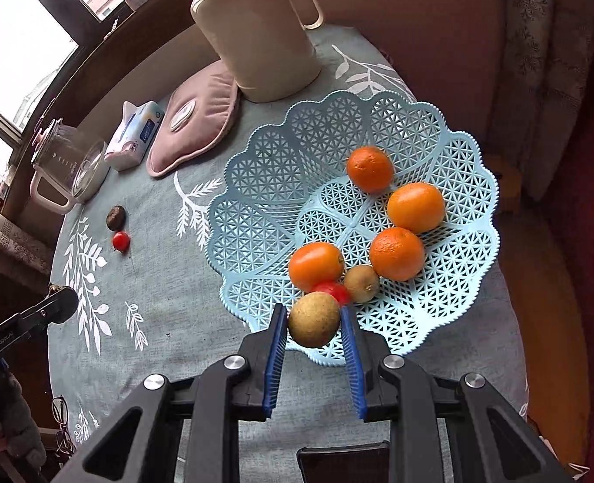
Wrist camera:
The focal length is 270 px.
### The point at [515, 405] closer than the point at [136, 259]? (yes/no)
yes

### Give the 3D distance separating the point at [357, 456] and the point at [136, 259]. Measure in centimetres. Answer in a sentence.
The actual distance between the point at [357, 456] and the point at [136, 259] is close to 34.5 cm.

### Range to the point at [409, 304]? Measure in centimetres. Answer in a sentence.
The distance from the camera to the point at [409, 304] is 16.7 cm.

### Tell me: the point at [363, 191] or the point at [357, 456], which is nearer the camera? Answer in a sentence.
Of the point at [363, 191] and the point at [357, 456], the one in front from the camera's view is the point at [357, 456].

### What's the depth to the point at [252, 279]? Measure in centimetres. Answer in a sentence.
The depth of the point at [252, 279] is 20.6 cm.

### From where this photo was taken, how far away is the point at [335, 449]? Measure in centimetres. Answer in a sentence.
The estimated depth of the point at [335, 449] from the camera is 14.9 cm.

### What's the straight distance from the point at [252, 279] over to the point at [335, 449]? Measure in centimetres. Answer in a sentence.
The vector from the point at [252, 279] to the point at [335, 449] has a length of 14.6 cm.

